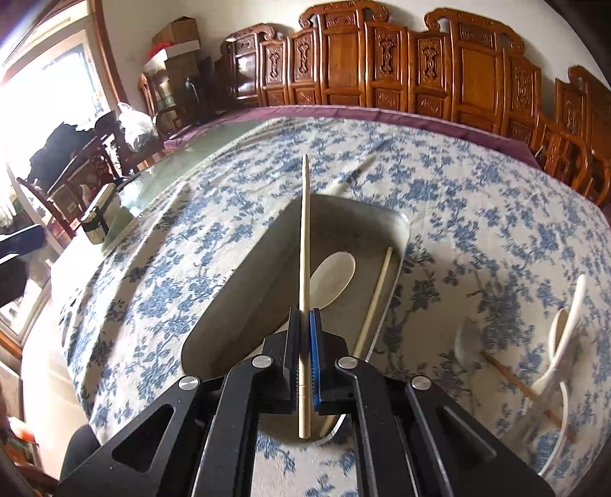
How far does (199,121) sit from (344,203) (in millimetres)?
1640

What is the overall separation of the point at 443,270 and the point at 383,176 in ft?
0.625

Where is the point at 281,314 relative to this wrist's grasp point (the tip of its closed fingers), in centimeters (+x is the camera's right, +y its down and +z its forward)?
(-2.3, 1.6, 8.7)

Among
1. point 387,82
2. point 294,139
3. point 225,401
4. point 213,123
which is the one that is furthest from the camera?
point 213,123

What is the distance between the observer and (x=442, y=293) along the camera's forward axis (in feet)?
0.663

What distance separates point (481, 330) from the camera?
0.167 m

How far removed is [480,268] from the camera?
210 mm

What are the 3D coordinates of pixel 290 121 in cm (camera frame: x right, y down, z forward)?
(-3.8, -39.1, 59.6)

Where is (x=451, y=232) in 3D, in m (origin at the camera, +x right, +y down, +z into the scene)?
(0.183, -0.032, 0.250)

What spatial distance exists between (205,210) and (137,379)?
0.275 m

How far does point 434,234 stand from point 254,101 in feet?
5.206

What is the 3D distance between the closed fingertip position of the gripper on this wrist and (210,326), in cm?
8.8

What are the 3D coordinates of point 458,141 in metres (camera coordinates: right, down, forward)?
(0.368, -0.279, 0.422)

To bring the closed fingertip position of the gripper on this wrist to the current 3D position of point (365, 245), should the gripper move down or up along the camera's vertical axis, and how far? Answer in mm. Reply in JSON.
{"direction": "up", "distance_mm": 50}

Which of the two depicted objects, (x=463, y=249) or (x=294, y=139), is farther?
(x=294, y=139)

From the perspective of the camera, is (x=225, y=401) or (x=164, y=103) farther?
(x=164, y=103)

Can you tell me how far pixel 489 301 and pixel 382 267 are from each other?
0.125m

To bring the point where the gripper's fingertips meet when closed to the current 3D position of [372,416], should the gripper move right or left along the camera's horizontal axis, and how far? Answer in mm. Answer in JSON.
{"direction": "right", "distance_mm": 18}

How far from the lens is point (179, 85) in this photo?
1220 mm

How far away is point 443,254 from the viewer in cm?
23.1

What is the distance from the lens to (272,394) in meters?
0.068

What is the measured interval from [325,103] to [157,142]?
3.947ft

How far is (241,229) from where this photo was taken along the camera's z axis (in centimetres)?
30.9

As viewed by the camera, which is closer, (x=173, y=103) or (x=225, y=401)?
(x=225, y=401)

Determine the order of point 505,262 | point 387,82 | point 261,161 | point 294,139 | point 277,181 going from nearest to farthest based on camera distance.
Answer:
point 505,262
point 277,181
point 261,161
point 294,139
point 387,82

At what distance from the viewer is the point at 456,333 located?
17.3cm

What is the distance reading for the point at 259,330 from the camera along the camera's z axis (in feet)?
0.681
